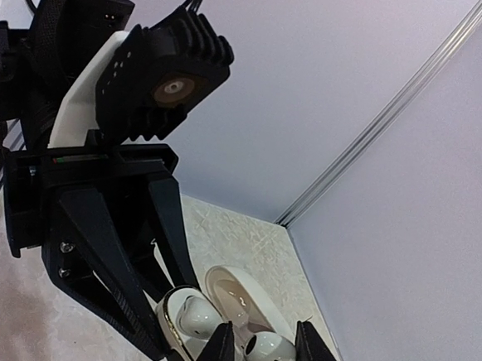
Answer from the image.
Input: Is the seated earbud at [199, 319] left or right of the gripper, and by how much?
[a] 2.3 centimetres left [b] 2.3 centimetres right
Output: [a]
